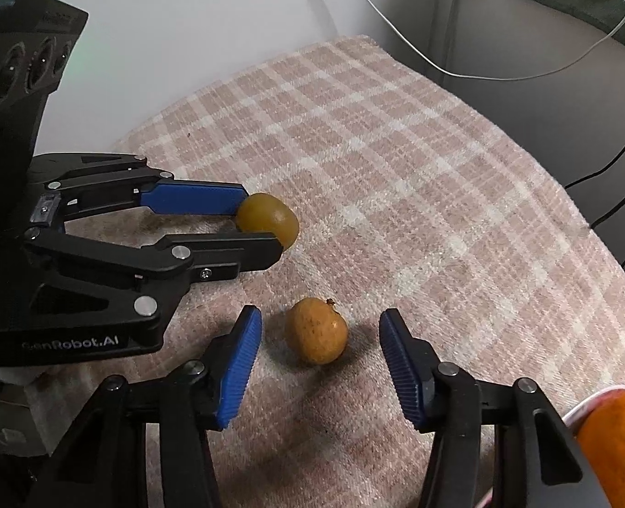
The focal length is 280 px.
between pixel (340, 30) and the smaller speckled brownish-orange fruit at (317, 337) which is further from camera Answer: That would be pixel (340, 30).
How far away does pixel (155, 277) sit from the point where this was shot? Answer: Approximately 8.3 centimetres.
Which is nearest the camera out of pixel (142, 276) and pixel (293, 338)? Answer: Closer: pixel (142, 276)
Need the farther of pixel (510, 249) and pixel (137, 139) from the camera. Answer: Probably pixel (137, 139).
What depth would a depth sensor at the camera report for pixel (110, 54)? Answer: Estimated at 15.4 centimetres.
how far apart the smaller speckled brownish-orange fruit at (317, 337) and pixel (155, 277) Answer: roughly 6.6 centimetres
